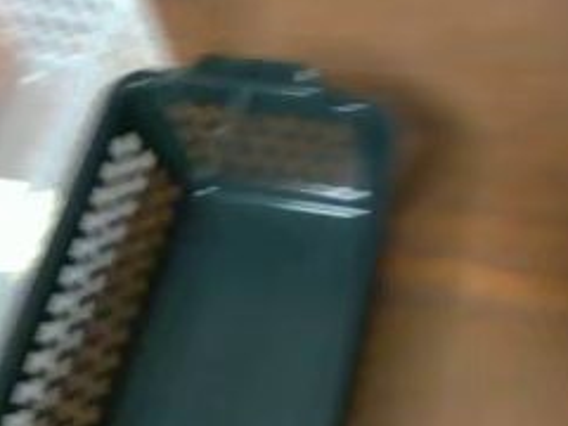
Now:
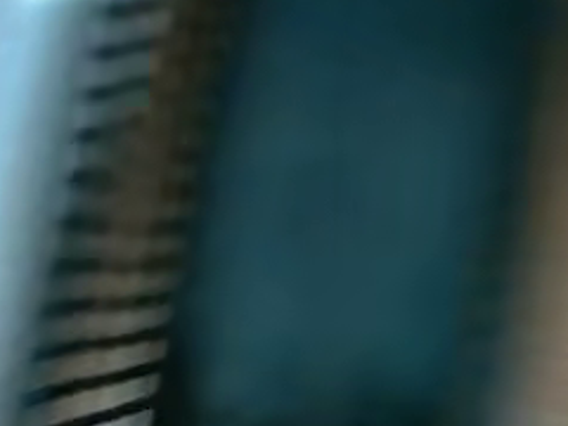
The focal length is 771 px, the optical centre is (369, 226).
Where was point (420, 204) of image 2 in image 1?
out of view
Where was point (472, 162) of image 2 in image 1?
[347, 405]
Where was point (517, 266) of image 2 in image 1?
out of view
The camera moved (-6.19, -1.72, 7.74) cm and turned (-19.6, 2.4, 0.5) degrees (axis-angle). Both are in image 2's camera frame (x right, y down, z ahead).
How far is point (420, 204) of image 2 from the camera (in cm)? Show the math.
In image 1: out of view, so can't triangulate
Depth ≈ 27.8 cm
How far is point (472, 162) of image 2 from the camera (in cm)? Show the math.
In image 1: (347, 405)
Lens distortion: small
With the camera's turn undone = (347, 405) rotated by (19.6, -2.4, -0.5) degrees = (315, 138)
Shift in x = 315 - 472 = -157 px
Pixels from centre = 315 - 369 = -54 px
Depth = (focal length × move right - pixels from centre × move ahead) / shift = (771 × (-6.19) - (-54) × 7.74) / (-157) = (-4772.49 - (-417.96)) / (-157) = -4354.53 / (-157) = 27.7 cm
